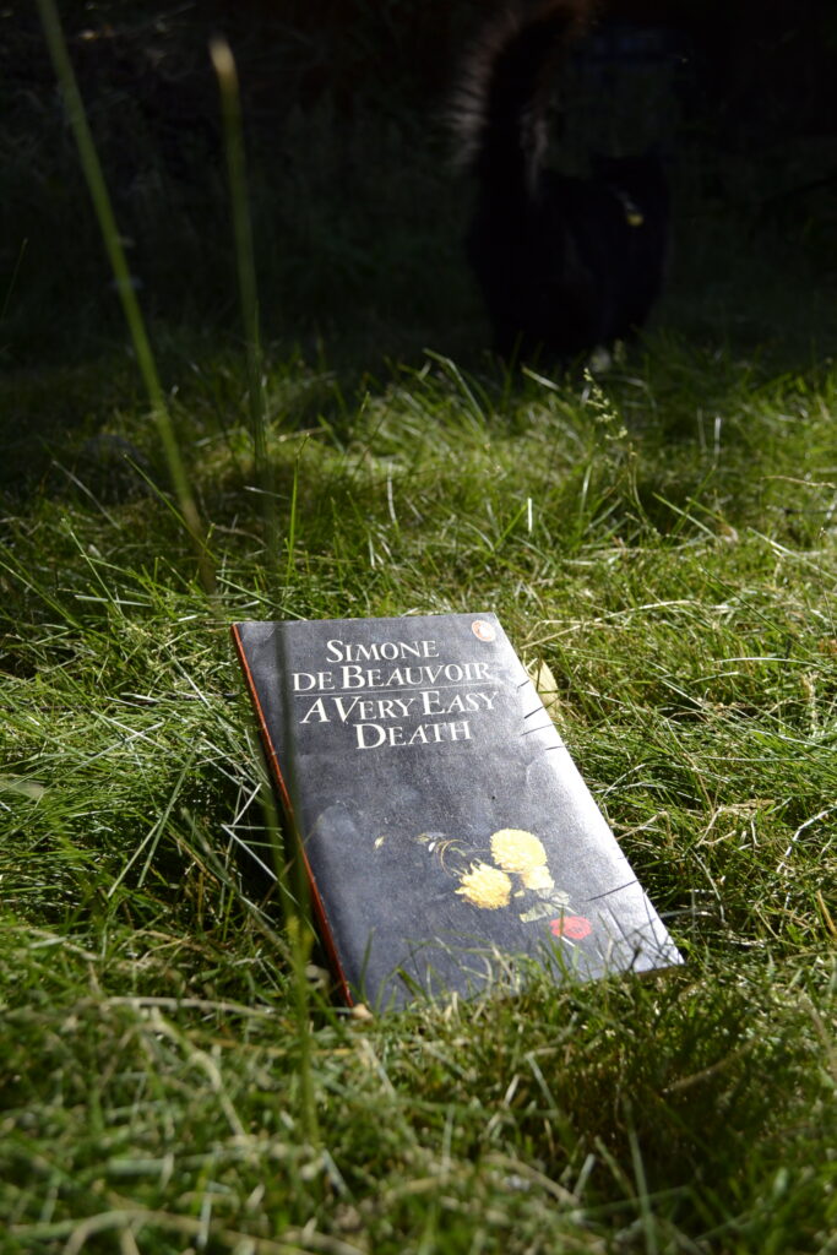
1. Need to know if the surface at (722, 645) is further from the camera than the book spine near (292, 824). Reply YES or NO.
YES.
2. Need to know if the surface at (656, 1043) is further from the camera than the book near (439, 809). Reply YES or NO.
NO.
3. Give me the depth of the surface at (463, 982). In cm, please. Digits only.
46.0
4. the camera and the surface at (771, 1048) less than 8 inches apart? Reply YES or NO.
NO.
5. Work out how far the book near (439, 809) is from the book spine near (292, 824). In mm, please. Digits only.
53
